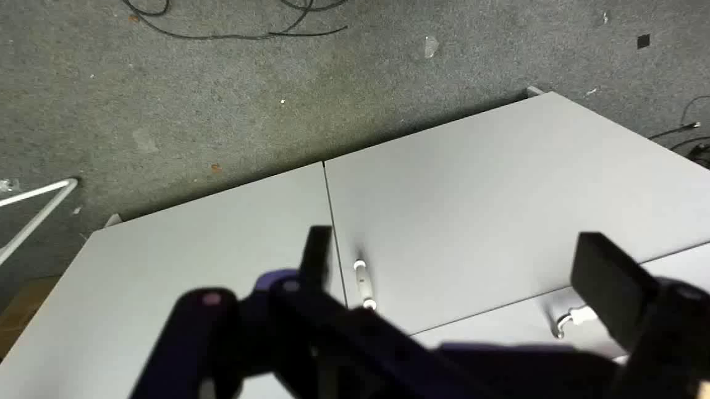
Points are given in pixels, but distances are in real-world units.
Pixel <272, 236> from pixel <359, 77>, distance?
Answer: Taking depth into account, pixel <272, 236> and pixel <359, 77> are 521 mm apart.
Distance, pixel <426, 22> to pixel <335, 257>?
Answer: Taking depth into account, pixel <426, 22> and pixel <335, 257> are 695 mm apart.
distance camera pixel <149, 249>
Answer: The distance from the camera to pixel <149, 249> is 995 mm.
